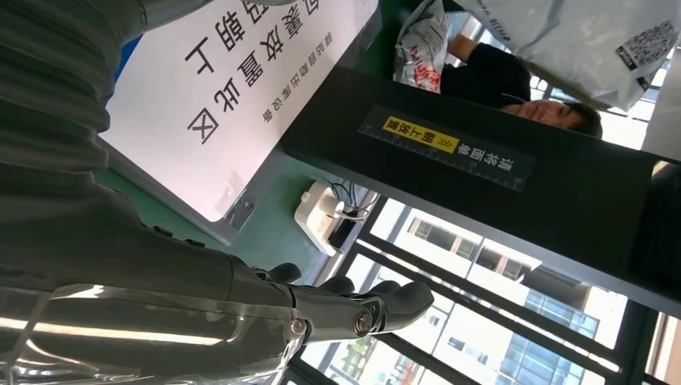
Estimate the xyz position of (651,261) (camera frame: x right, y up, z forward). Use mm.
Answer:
(288, -59, 315)

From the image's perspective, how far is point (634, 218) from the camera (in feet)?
1.09

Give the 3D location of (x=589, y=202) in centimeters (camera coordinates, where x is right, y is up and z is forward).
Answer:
(25.3, -0.6, 34.7)

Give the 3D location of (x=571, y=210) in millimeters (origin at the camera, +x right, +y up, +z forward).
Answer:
(235, -14, 347)

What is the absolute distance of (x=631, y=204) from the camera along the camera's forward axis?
33.7 cm

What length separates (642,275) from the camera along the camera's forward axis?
12.32 inches

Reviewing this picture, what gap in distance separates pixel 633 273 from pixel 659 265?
0.02 m

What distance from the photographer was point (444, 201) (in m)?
0.39

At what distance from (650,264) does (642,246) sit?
0.055ft

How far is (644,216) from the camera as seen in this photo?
1.087ft

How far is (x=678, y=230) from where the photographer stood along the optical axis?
32.0 centimetres

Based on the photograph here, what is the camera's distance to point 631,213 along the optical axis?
1.095 ft

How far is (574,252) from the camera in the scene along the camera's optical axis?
0.33 metres

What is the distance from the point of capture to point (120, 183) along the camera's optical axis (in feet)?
1.02
